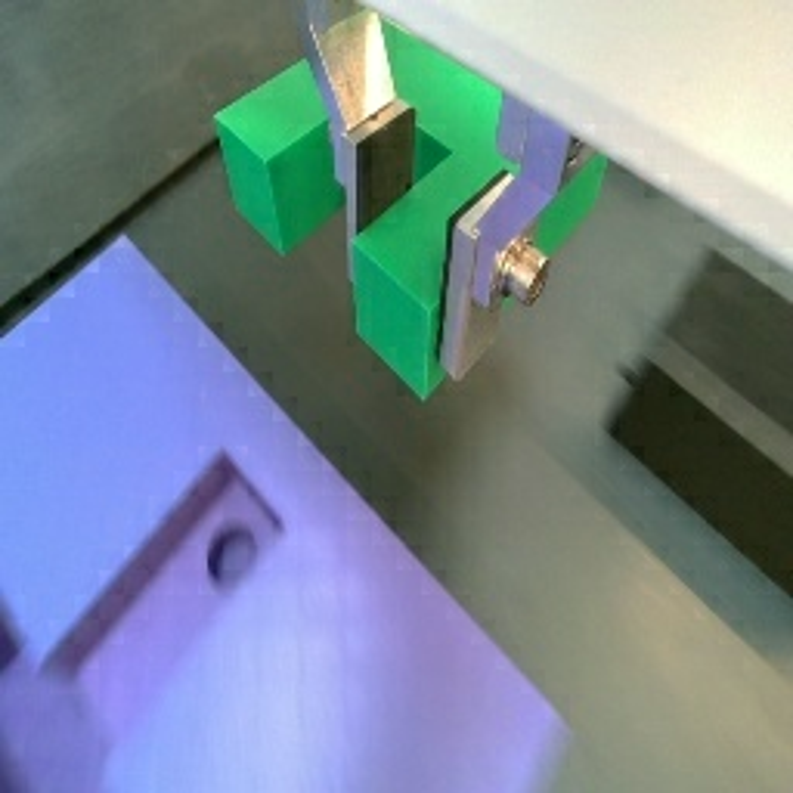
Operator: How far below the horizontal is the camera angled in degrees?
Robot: 59
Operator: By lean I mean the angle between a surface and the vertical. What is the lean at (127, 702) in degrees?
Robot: 89
